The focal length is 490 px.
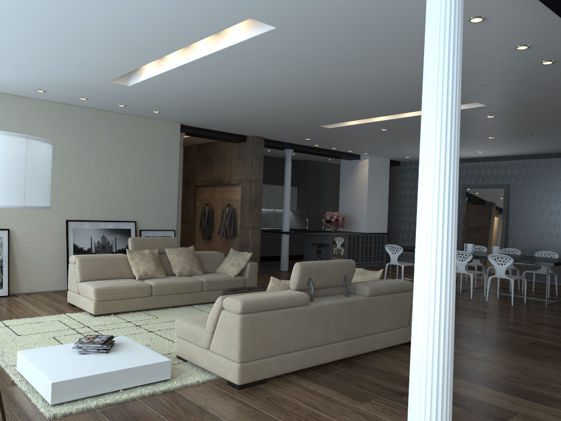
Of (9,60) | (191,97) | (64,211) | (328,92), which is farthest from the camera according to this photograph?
(64,211)

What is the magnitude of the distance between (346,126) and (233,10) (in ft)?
16.9

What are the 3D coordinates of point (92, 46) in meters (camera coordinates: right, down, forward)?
(-1.91, -1.66, 4.94)

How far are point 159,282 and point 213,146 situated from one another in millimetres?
5518

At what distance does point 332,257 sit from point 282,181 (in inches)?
132

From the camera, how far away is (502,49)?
15.0 feet

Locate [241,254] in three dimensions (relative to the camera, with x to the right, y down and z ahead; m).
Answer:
(-0.62, 0.69, 7.64)

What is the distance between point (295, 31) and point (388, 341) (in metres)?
3.16

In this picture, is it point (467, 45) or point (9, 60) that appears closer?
point (467, 45)

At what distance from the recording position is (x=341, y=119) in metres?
8.23

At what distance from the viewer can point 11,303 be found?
21.8ft

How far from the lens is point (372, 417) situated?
11.0 ft

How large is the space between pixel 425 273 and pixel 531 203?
10.9 meters

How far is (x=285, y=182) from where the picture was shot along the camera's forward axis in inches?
456

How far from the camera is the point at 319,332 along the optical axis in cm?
430

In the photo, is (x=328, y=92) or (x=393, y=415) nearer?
(x=393, y=415)

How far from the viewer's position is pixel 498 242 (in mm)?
11923

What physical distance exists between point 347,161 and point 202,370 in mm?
10033

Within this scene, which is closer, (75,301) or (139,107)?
(75,301)

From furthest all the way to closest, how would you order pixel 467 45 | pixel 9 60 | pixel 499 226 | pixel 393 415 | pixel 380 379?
1. pixel 499 226
2. pixel 9 60
3. pixel 467 45
4. pixel 380 379
5. pixel 393 415

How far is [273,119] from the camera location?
27.8ft

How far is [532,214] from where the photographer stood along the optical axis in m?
11.5

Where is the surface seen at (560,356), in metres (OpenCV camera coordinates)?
(2.92, 1.52, 5.06)
